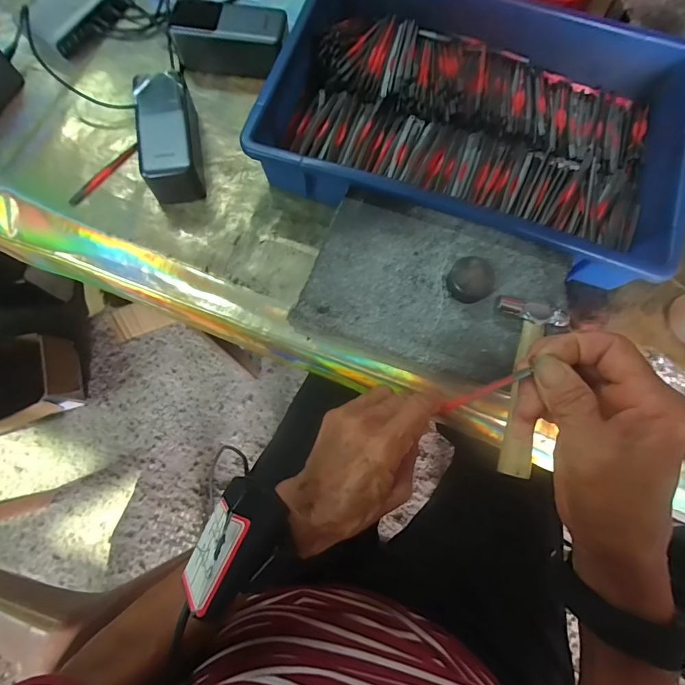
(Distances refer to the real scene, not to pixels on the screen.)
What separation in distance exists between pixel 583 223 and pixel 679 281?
13.2 cm

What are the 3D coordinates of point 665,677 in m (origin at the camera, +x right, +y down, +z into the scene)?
(0.161, 0.167, 0.199)

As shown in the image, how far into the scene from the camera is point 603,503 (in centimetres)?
18.0

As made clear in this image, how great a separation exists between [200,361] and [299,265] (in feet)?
1.94

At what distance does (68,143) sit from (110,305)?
42.5 centimetres

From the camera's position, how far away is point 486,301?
0.37 metres

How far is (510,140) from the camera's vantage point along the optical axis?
0.46m

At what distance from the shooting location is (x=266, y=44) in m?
0.44

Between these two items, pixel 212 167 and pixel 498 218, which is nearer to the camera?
pixel 498 218

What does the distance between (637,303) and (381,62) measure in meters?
0.39

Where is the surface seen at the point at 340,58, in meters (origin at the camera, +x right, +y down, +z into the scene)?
(-0.002, -0.316, 0.445)

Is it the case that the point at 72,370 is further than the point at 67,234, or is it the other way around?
the point at 72,370

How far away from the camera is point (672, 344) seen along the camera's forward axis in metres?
0.42

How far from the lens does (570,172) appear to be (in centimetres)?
43.5

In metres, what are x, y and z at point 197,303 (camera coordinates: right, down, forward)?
(-0.156, -0.042, 0.429)

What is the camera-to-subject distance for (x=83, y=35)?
48.8 cm

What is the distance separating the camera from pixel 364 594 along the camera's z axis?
33.4 cm

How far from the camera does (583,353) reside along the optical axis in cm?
21.0

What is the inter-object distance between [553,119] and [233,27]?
0.38 m

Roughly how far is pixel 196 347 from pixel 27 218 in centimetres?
52.6

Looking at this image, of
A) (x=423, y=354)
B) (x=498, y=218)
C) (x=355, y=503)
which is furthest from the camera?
(x=498, y=218)

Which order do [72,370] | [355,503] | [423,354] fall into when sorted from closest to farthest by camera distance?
[355,503] < [423,354] < [72,370]

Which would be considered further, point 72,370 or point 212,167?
point 72,370
